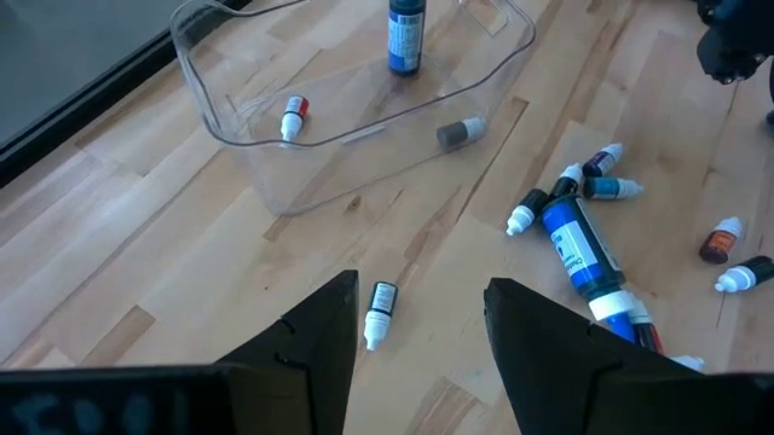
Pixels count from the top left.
<question>What lateral offset do the fingertips have to make up to be aligned with the small bottle at pixel (718, 243)? Round it.</question>
<answer>0.25 m to the right.</answer>
<question>In the approach direction, what's the distance between the fingertips and the small bottle at pixel (718, 243)? Round it.</question>
<answer>Around 0.19 m.</answer>
